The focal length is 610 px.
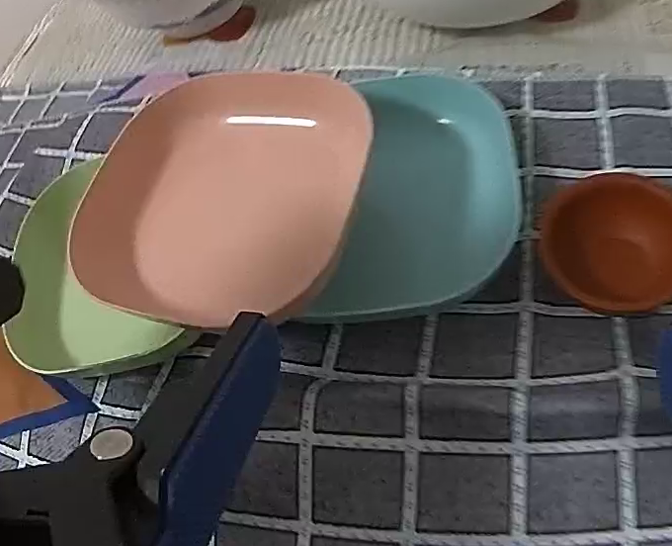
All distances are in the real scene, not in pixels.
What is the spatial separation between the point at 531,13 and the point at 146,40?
313 mm

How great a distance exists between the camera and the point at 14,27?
2.099 feet

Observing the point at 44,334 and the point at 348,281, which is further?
the point at 44,334

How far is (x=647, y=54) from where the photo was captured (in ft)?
1.018

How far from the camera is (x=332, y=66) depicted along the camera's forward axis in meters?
0.382

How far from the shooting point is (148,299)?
0.273m

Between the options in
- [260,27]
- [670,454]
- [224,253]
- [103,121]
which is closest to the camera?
[670,454]

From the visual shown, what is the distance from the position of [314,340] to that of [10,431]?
0.608ft

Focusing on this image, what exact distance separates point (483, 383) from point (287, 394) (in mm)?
84

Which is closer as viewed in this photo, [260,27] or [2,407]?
[2,407]

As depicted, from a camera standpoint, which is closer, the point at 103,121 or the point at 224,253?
the point at 224,253

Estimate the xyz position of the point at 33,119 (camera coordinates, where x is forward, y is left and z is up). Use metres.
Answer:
(0.438, 0.250, 0.109)

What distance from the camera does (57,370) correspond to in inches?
11.63

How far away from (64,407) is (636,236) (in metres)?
0.297

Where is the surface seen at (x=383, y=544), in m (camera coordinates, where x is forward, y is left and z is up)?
(0.228, -0.014, -0.109)

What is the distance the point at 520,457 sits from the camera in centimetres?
22.8

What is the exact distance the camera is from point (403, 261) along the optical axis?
29.0 centimetres

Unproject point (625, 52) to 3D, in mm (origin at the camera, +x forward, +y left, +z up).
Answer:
(316, -171, 129)

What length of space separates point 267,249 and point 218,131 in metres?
0.084

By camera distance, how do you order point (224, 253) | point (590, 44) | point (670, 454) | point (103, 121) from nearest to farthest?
point (670, 454) → point (224, 253) → point (590, 44) → point (103, 121)

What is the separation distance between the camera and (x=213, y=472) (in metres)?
0.091

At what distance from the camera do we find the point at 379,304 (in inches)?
10.95

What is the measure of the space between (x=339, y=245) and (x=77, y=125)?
25.6 centimetres
